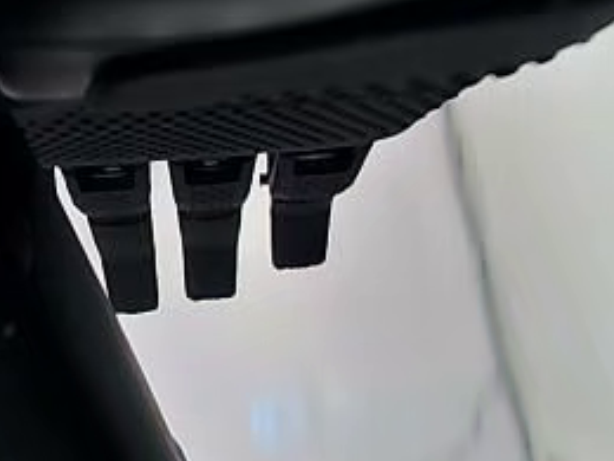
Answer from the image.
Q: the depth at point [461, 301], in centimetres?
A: 71.2 centimetres.
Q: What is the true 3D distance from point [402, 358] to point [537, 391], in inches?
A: 4.6 inches.
